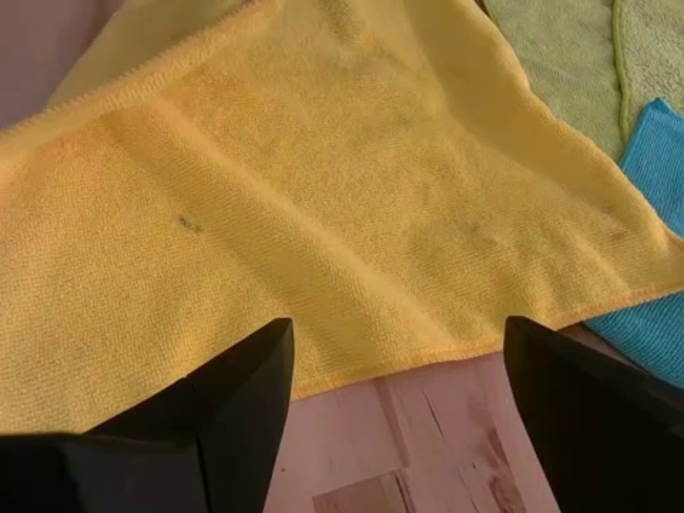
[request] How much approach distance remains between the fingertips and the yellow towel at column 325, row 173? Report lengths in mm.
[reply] 161
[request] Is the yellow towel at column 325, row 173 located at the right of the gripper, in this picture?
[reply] No.
